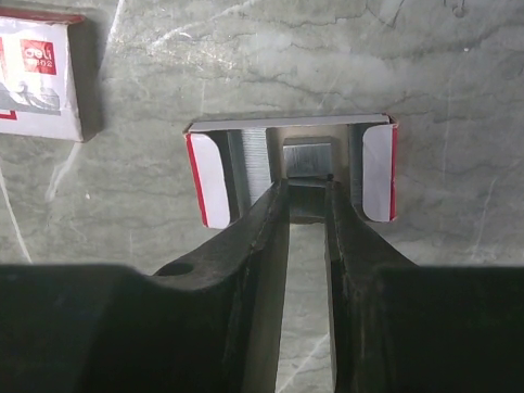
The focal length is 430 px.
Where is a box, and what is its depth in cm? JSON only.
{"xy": [22, 91], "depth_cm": 13.2}
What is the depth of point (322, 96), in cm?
14.3
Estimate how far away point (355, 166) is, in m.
0.147
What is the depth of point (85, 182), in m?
0.160
